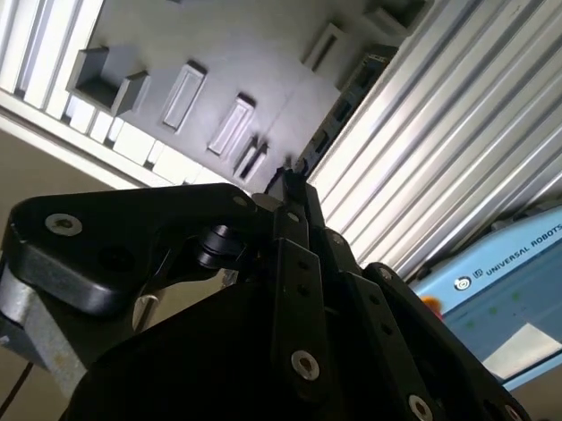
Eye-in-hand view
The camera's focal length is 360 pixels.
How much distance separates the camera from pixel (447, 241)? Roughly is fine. Roughly 375 millimetres.
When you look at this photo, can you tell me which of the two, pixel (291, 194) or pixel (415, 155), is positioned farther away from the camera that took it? Pixel (415, 155), I'd say.
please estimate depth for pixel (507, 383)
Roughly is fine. Depth: 428 millimetres.
